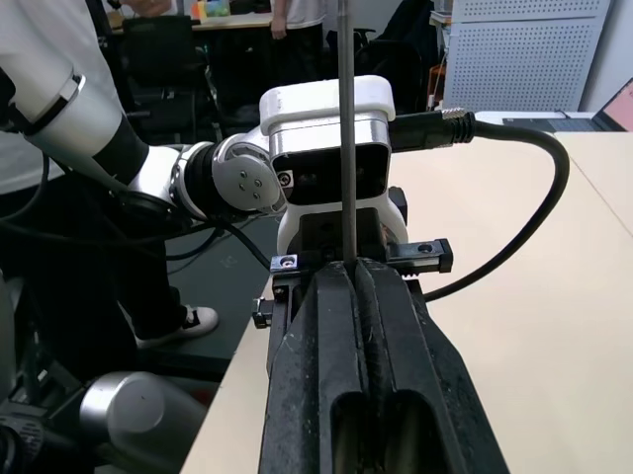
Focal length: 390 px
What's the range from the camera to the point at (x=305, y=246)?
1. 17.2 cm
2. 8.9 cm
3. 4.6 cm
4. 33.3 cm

1

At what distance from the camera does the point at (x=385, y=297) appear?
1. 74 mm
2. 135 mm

1

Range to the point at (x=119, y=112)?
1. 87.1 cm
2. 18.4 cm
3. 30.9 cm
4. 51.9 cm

3

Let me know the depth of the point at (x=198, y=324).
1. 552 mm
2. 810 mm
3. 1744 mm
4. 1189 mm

4

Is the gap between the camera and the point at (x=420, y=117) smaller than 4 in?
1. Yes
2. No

2

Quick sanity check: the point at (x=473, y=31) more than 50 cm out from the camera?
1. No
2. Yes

2

